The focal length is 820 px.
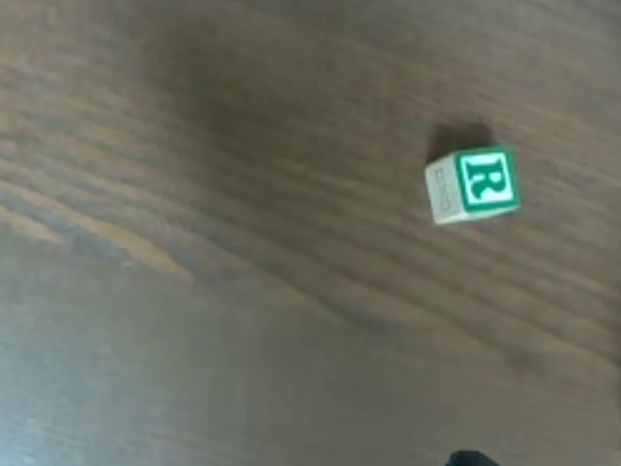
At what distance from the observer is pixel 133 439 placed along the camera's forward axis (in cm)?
36.5

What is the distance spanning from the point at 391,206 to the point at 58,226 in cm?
16.5

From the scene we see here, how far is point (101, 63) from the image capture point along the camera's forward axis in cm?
38.6

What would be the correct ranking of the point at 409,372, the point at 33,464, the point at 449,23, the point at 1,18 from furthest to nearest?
1. the point at 449,23
2. the point at 409,372
3. the point at 1,18
4. the point at 33,464

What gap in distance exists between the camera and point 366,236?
41.4 cm

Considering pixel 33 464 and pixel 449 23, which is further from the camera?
pixel 449 23

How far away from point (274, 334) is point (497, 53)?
193 mm

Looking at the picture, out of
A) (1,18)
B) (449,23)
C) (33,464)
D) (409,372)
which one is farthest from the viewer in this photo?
(449,23)

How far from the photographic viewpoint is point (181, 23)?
401mm

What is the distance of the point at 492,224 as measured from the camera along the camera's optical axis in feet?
1.428

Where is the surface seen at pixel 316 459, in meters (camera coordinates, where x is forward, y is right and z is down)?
(0.389, 0.001, 0.105)

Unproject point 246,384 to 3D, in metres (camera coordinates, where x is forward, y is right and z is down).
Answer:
(0.384, -0.031, 0.071)

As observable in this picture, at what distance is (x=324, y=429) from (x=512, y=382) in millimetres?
99

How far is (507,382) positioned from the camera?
424 millimetres

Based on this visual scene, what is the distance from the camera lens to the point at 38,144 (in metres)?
0.371

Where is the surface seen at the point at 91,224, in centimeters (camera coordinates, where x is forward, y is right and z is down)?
(37.3, -10.3, -0.4)

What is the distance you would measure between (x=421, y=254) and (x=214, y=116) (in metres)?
0.124

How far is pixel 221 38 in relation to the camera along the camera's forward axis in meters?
0.406

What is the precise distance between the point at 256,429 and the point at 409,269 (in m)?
0.109

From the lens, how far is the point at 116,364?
367 millimetres

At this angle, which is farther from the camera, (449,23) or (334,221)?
(449,23)

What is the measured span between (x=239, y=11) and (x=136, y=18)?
0.053 metres
